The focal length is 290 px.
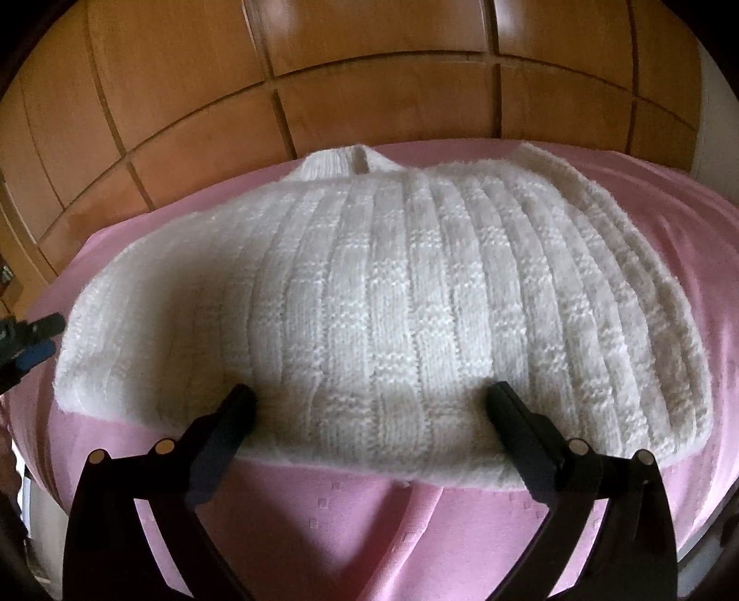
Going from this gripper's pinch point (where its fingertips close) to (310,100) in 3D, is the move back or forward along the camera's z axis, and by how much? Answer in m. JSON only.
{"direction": "forward", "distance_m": 0.230}

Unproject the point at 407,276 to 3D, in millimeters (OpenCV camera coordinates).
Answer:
(16, -13, 118)

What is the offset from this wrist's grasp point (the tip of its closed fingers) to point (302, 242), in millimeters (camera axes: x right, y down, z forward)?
(-34, -69, 6)

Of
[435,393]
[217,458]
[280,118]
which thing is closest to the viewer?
[217,458]

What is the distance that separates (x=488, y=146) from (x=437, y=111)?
0.348 ft

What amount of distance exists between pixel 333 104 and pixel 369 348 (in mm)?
432

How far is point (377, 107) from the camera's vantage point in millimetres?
376

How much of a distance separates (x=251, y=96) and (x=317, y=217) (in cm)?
39.0

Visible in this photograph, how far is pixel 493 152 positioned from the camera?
341mm

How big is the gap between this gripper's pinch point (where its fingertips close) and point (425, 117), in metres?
0.447

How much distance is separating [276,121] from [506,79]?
0.388 m

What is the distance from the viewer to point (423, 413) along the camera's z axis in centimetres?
9.5

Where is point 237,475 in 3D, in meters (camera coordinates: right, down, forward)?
(-0.072, 0.091, 0.124)

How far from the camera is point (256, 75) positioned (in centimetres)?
31.4

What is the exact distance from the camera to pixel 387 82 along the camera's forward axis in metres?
0.341

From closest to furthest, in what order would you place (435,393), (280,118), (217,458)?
(217,458) < (435,393) < (280,118)

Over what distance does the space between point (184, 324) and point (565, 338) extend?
0.181 meters

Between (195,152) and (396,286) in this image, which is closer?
(396,286)

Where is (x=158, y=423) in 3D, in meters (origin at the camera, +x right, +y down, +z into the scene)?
(-0.110, 0.061, 0.110)

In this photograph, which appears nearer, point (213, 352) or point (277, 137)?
point (213, 352)

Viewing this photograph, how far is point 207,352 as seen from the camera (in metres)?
0.118

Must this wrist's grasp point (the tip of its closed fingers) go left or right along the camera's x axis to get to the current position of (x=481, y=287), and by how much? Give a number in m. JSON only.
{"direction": "right", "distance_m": 0.046}

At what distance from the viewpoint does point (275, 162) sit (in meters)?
0.449

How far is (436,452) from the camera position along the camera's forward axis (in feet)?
0.289

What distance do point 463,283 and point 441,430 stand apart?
0.195 feet

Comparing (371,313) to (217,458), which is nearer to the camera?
(217,458)

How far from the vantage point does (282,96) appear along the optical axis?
349 millimetres
